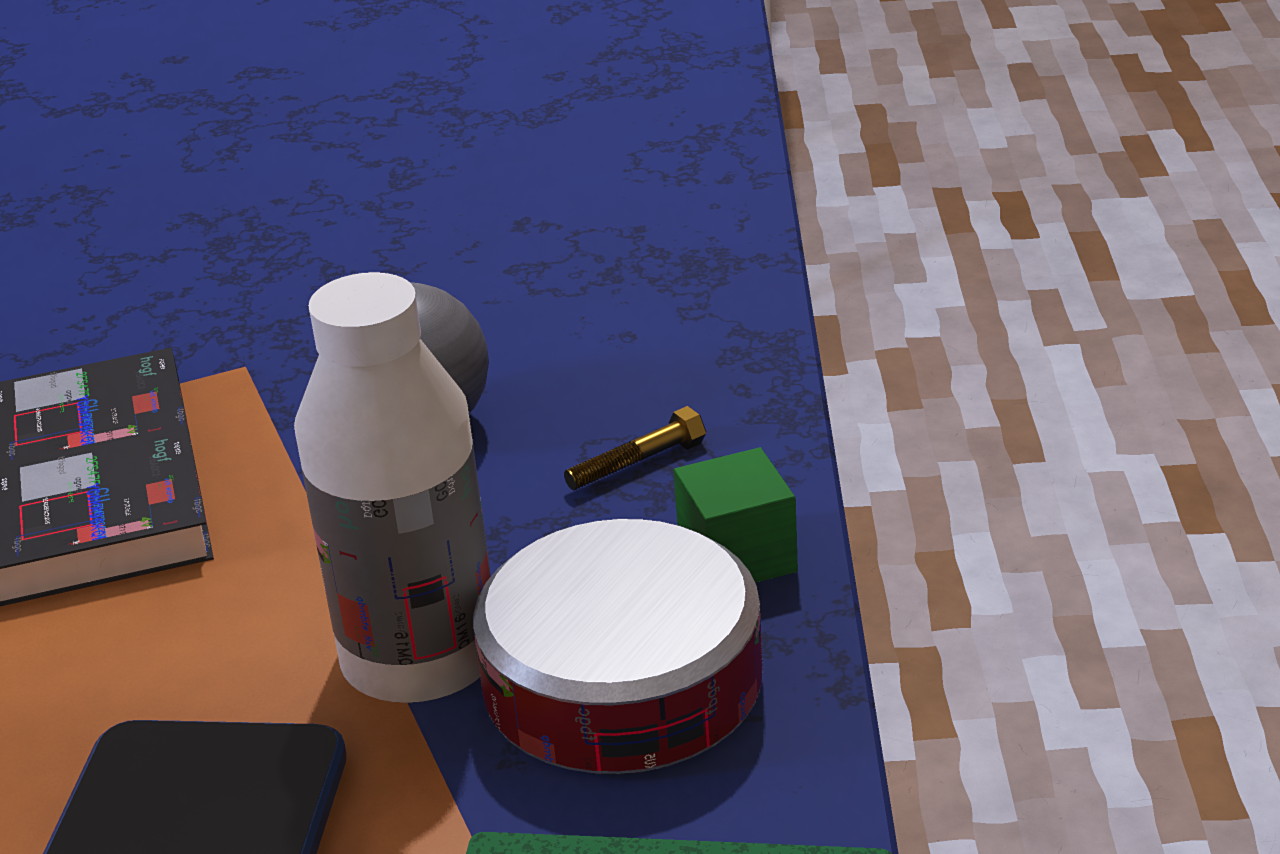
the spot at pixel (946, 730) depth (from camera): 176.1cm
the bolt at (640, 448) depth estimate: 72.2cm
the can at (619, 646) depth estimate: 59.3cm
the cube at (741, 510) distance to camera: 65.1cm
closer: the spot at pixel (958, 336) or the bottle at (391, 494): the bottle at (391, 494)
